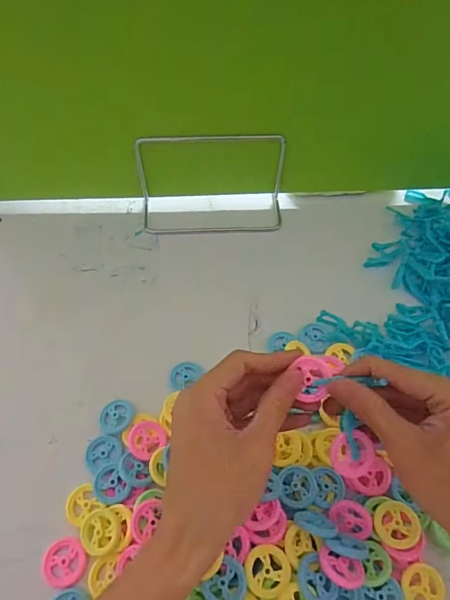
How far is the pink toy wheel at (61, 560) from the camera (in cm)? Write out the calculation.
Opposite edges: (64, 537), (64, 589)
Real span ≈ 3.6 cm
Span in pixels = 589 − 537 = 52 px
Focal length ≈ 440 px
Depth = focal length × real span ÷ span in pixels = 440 × 3.6 ÷ 52 = 30.5 cm
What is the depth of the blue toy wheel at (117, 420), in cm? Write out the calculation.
Opposite edges: (100, 414), (135, 414)
Real span ≈ 2.8 cm
Span in pixels = 135 − 100 = 35 px
Depth = focal length × real span ÷ span in pixels = 440 × 2.8 ÷ 35 = 35.2 cm
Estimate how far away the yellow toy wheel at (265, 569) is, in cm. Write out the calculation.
Opposite edges: (268, 544), (268, 599)
Real span ≈ 3.6 cm
Span in pixels = 599 − 544 = 55 px
Depth = focal length × real span ÷ span in pixels = 440 × 3.6 ÷ 55 = 28.8 cm
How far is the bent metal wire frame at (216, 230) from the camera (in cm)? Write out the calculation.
Opposite edges: (138, 179), (282, 176)
Real span ≈ 14.7 cm
Span in pixels = √((282 − 138)² + (179 − 176)²) = 144 px
Depth = focal length × real span ÷ span in pixels = 440 × 14.7 ÷ 144 = 44.9 cm
